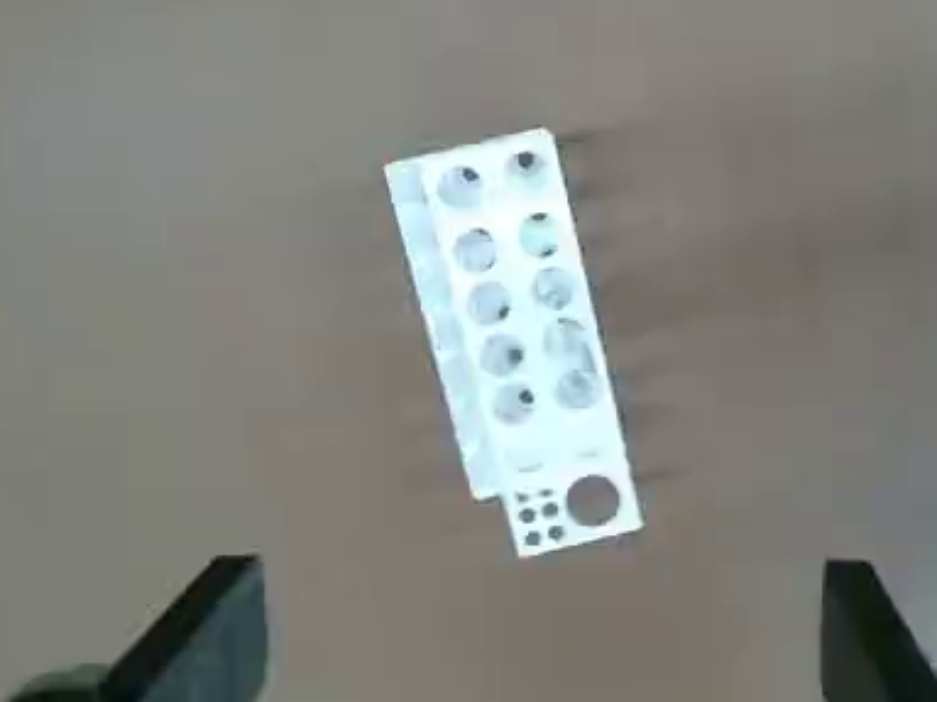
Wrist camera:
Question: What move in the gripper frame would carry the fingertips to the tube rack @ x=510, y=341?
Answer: left: 1.8 inches, then down: 1.3 inches, then forward: 13.3 inches

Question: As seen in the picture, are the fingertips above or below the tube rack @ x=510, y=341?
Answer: below

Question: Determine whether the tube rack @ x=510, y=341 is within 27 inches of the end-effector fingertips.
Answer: yes

